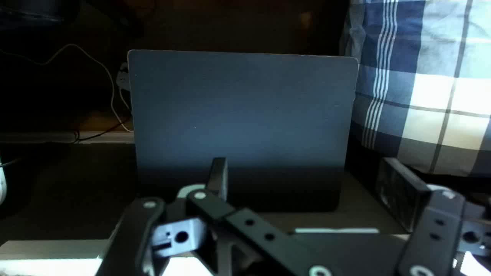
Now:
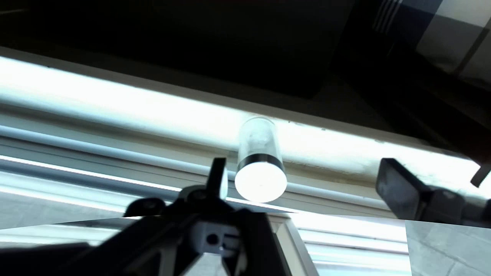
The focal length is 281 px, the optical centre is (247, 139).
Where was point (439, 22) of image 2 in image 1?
[406, 142]
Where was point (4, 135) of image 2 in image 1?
out of view
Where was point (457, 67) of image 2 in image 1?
[429, 169]
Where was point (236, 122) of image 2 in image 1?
hidden
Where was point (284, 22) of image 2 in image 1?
[304, 171]
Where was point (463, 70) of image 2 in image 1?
[434, 170]
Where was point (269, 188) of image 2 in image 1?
out of view
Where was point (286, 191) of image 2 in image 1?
out of view
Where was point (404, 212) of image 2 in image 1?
on the gripper
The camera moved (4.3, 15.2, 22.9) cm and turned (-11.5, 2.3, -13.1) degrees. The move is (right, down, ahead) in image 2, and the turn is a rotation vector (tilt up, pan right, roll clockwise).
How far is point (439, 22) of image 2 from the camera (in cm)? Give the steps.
In image 1: (406, 142)
Lens distortion: small
With the camera's turn undone = (406, 142) rotated by (11.5, -2.3, 13.1) degrees = (394, 121)
Shift in y = 121 - 22 = 99 px
Pixels from centre = 121 - 139 = -18 px
Depth = (focal length * move down - pixels from centre * move ahead) / shift = (281 * 15.2 - (-18) * 22.9) / 99 = (4271.2 - (-412.2)) / 99 = 4683.4 / 99 = 47.3 cm
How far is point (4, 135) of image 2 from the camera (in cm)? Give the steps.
In image 1: out of view, so can't triangulate
Depth ~ 29.2 cm
